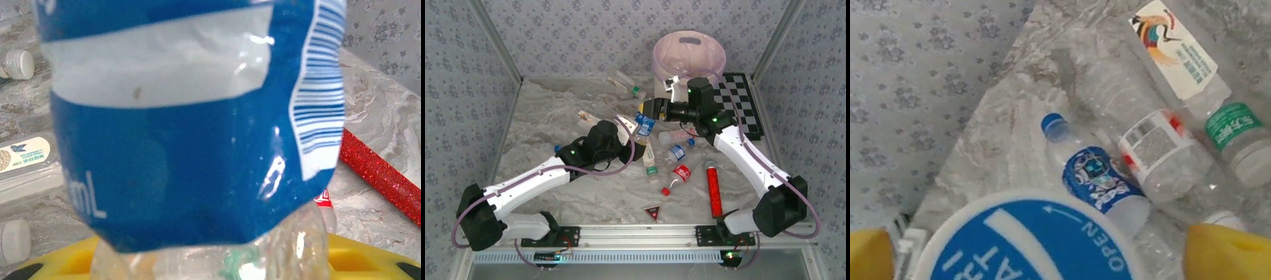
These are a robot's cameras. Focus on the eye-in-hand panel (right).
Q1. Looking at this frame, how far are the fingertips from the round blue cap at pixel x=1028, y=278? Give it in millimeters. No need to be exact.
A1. Approximately 9 mm.

